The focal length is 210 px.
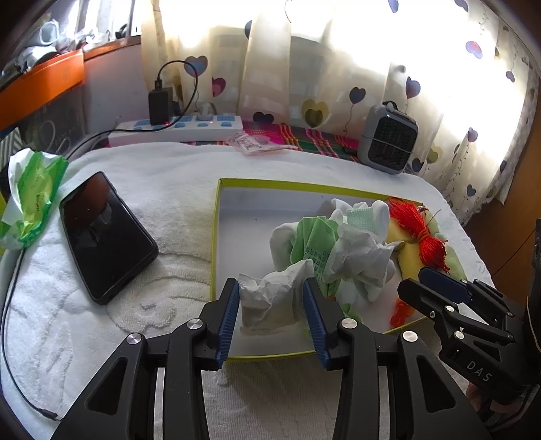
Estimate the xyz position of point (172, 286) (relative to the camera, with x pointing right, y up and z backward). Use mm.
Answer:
(-76, -44, -146)

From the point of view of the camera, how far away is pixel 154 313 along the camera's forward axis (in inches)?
5.05

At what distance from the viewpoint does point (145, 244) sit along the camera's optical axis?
0.150m

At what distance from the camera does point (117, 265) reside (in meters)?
0.134

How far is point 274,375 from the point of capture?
0.387 feet

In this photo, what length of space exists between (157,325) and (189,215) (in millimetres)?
106

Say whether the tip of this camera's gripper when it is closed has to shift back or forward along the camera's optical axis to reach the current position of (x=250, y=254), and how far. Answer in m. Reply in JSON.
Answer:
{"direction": "forward", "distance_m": 0.044}

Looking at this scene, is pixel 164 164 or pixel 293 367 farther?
pixel 164 164

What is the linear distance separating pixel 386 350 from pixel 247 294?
0.074m

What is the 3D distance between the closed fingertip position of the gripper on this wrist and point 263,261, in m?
0.043

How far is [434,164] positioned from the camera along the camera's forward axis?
507 mm

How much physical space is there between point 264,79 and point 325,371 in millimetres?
451

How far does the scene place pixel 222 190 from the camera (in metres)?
0.189

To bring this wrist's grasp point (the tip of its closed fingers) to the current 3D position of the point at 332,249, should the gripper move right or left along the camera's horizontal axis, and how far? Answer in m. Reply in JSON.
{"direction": "right", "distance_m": 0.042}

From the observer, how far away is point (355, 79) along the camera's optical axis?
335 mm

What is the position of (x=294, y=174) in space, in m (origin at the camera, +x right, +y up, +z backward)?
(0.033, 0.074, -0.274)

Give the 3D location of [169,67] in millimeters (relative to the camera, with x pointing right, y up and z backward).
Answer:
(-180, 291, -256)

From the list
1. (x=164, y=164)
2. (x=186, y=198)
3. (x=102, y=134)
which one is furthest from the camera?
(x=102, y=134)

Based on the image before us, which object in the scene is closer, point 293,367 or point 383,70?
point 293,367

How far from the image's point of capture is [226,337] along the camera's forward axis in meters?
0.076

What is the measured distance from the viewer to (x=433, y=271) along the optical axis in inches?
5.42

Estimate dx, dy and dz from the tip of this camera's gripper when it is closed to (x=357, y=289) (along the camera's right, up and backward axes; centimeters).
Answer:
(6.9, -1.2, -1.9)

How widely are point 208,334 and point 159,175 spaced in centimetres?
21.9

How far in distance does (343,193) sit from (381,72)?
36.8 centimetres

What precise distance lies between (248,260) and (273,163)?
0.165m

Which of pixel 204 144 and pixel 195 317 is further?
pixel 204 144

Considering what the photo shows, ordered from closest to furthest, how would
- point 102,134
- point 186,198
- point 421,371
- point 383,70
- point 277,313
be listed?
point 421,371
point 277,313
point 186,198
point 102,134
point 383,70
